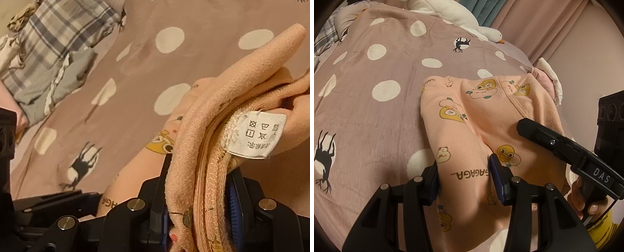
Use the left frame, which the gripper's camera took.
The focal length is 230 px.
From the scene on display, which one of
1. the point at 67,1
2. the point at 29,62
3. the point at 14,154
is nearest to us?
the point at 14,154

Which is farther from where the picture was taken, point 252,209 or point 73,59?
point 73,59

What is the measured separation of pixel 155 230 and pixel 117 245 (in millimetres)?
16

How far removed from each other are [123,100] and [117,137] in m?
0.095

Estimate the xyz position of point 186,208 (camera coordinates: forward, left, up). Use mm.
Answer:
(86, -11, -32)

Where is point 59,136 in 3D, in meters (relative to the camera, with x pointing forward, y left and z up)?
(0.482, 0.210, -0.026)

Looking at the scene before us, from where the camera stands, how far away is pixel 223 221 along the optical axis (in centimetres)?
8.5

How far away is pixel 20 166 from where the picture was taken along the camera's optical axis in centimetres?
49.2

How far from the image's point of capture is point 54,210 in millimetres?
172

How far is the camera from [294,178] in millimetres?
186

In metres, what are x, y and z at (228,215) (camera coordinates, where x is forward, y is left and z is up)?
(0.087, -0.029, -0.038)

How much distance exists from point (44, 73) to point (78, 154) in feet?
1.500

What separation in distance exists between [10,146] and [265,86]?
19.1cm

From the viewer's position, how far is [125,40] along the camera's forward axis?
2.166 feet

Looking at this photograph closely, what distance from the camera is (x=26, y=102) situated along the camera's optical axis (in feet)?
2.179

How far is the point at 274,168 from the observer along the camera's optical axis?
0.205 m

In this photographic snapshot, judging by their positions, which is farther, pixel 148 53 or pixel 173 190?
pixel 148 53

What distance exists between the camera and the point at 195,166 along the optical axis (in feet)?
0.299

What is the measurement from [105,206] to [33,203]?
0.215ft

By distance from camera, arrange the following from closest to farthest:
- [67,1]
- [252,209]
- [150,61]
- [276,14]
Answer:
[252,209] < [276,14] < [150,61] < [67,1]

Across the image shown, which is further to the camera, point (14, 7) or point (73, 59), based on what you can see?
point (14, 7)

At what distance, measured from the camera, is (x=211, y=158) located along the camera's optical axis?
0.307 feet

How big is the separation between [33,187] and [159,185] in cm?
40.3
